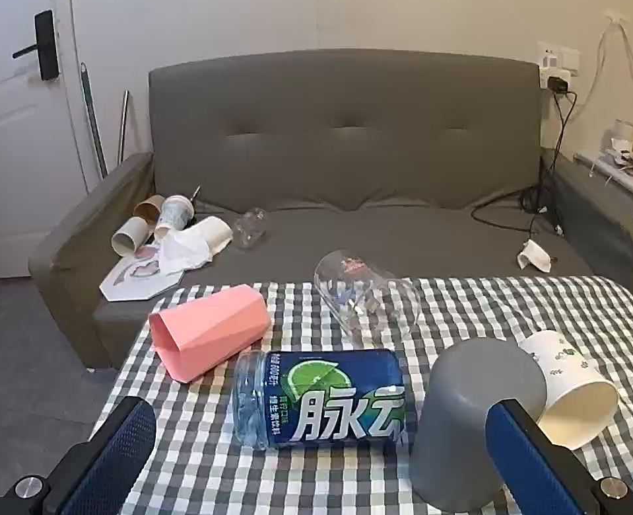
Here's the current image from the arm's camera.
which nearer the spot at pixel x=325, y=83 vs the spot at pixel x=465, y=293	the spot at pixel x=465, y=293
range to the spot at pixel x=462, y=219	105.4cm
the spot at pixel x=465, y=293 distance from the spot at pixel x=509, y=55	102.2cm
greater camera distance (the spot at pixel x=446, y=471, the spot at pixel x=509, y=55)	the spot at pixel x=509, y=55
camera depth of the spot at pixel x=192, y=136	110.6cm
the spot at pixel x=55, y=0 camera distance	96.0cm
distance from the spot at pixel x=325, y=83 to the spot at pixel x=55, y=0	99.5cm
